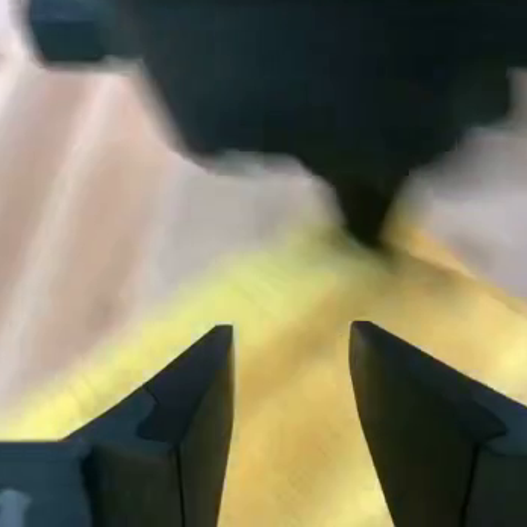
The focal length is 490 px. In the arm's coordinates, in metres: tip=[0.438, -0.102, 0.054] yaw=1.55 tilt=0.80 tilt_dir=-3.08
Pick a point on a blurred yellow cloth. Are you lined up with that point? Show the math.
Blurred yellow cloth: at (270, 330)
Where the gripper would land, going straight down: (289, 395)
Offset right in the picture ≈ -0.006 m
Offset up in the picture ≈ 0.023 m
Picture right, in the arm's axes = (cos(yaw), sin(yaw)) = (cos(1.55), sin(1.55)) = (0.021, 1.000)
Picture up, in the arm's axes = (-sin(yaw), cos(yaw)) = (-1.000, 0.021)
Move = offset right · picture right + offset up · picture up = -0.006 · (0.021, 1.000) + 0.023 · (-1.000, 0.021) = (-0.023, -0.006) m
New position = tip + move = (0.438, -0.102) + (-0.023, -0.006) = (0.415, -0.108) m
Length of the move = √((-0.023)² + (-0.006)²) = 0.024 m
Lined up (within 0.02 m)? 0.024 ≥ 0.02, so no
